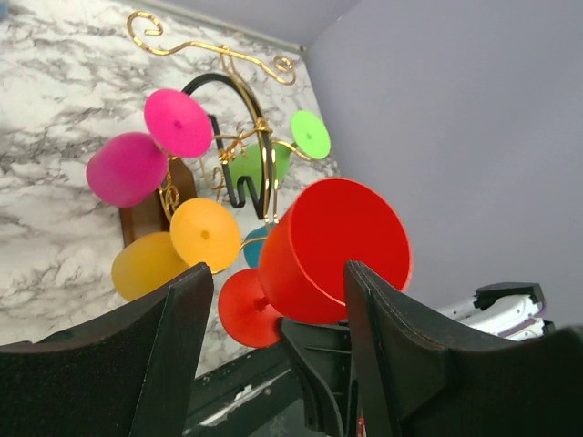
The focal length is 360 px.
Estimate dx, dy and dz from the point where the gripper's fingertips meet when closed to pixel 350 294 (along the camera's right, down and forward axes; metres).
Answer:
(0.028, 0.008, -0.016)

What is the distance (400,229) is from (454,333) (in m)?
0.16

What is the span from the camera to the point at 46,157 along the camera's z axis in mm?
519

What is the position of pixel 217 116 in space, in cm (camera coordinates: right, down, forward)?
(-16.6, -23.0, 76.2)

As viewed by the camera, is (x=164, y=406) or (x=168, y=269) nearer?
(x=164, y=406)

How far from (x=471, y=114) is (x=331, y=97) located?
0.41m

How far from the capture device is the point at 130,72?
65.2 centimetres

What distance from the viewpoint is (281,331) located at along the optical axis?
1.084 ft

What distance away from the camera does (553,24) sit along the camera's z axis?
2.210 ft

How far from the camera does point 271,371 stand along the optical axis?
676 mm

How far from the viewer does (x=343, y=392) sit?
336 mm

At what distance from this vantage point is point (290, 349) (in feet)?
1.10

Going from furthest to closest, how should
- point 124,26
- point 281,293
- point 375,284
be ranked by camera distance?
1. point 124,26
2. point 281,293
3. point 375,284

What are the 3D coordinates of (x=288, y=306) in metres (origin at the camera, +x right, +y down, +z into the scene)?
(-0.004, 0.051, 0.221)

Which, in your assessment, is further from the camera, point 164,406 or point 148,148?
point 148,148

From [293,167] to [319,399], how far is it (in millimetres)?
623

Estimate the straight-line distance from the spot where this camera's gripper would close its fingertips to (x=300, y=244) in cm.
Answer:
11.8

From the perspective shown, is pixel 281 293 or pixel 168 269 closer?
pixel 281 293

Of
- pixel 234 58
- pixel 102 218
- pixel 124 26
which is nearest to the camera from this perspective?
pixel 102 218

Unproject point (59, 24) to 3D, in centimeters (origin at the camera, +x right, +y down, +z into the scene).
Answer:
(-39.1, -33.1, 58.7)

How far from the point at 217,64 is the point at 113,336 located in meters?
0.84

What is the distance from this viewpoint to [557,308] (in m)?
0.73

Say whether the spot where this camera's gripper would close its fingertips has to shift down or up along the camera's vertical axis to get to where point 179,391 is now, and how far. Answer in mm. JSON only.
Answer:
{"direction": "down", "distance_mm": 30}

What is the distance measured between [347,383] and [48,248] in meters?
0.44

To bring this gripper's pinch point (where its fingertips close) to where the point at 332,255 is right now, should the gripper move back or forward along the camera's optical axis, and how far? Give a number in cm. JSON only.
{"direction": "forward", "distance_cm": 11.6}

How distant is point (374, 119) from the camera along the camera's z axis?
0.96 m

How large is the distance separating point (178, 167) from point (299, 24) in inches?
23.27
